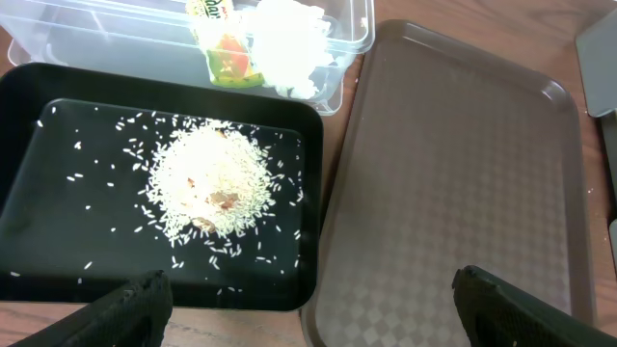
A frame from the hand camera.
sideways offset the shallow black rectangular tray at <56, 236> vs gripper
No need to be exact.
left by 21 cm
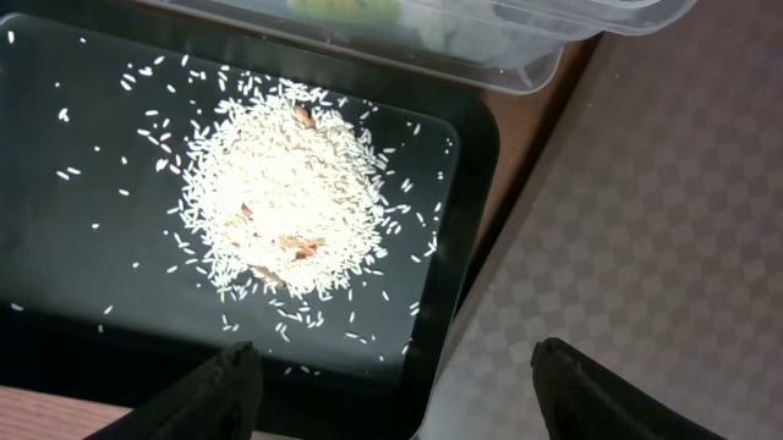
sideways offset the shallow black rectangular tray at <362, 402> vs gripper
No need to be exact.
left by 2 cm
